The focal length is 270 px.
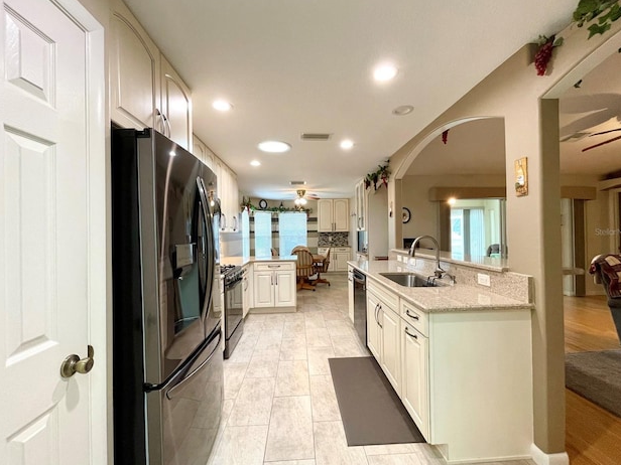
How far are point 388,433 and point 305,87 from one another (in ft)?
8.16

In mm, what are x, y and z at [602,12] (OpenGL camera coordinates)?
(1304, 985, -1211)

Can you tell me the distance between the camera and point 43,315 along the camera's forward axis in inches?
33.0

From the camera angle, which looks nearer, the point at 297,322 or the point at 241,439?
the point at 241,439

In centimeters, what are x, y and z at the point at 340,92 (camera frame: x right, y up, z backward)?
(23, 109, -211)

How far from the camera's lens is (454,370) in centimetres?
156

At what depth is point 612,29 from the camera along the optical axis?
3.96ft

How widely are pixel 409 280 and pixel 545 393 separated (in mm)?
1402

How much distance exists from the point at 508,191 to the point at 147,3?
2.27 metres

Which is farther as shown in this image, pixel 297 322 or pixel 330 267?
pixel 330 267

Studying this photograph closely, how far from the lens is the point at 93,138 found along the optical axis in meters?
1.03

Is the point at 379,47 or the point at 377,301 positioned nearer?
the point at 379,47

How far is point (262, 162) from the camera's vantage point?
4249mm

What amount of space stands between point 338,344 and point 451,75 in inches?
112

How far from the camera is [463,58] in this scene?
5.57ft

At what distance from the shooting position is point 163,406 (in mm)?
1141

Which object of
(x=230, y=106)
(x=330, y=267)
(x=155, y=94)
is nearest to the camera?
(x=155, y=94)

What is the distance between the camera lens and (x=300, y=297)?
567cm

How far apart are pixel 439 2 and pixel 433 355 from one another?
1812mm

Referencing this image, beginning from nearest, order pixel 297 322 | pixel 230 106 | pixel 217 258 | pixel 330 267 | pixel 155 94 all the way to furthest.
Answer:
1. pixel 155 94
2. pixel 217 258
3. pixel 230 106
4. pixel 297 322
5. pixel 330 267

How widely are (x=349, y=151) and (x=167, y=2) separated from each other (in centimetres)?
268

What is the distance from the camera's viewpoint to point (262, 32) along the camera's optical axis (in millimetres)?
1468

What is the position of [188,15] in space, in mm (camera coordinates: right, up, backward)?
(-611, 1084, -1352)
